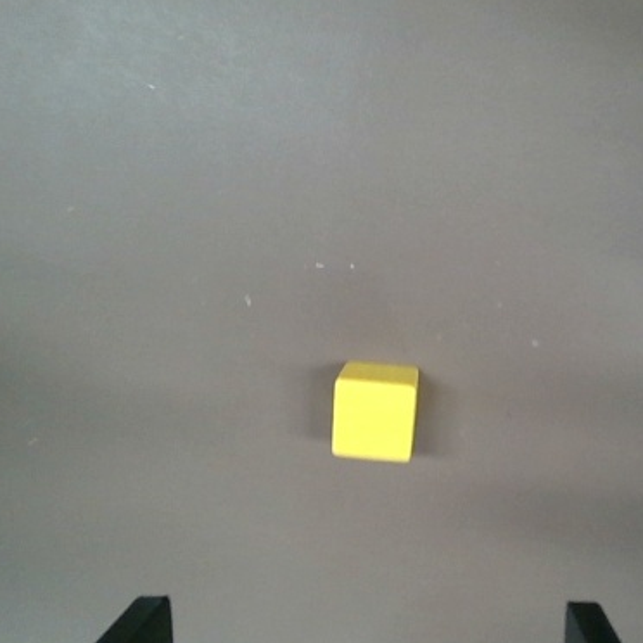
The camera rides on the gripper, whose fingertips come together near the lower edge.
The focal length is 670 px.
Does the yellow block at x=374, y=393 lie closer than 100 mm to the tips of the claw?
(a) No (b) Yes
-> a
